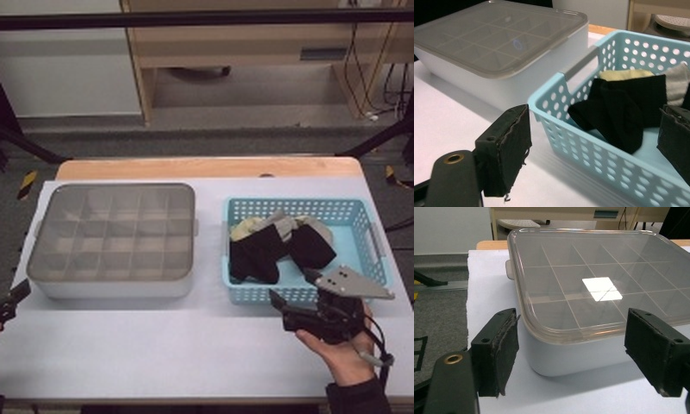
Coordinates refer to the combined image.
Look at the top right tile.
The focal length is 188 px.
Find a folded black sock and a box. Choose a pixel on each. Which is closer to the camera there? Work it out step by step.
Folded black sock: at (620, 114), depth ≈ 22.4 cm
Box: at (495, 55), depth ≈ 32.4 cm
Compare the depths: 22.4 < 32.4
Answer: folded black sock
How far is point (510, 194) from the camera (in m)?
0.209
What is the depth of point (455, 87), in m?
0.360
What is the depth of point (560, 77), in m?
0.222
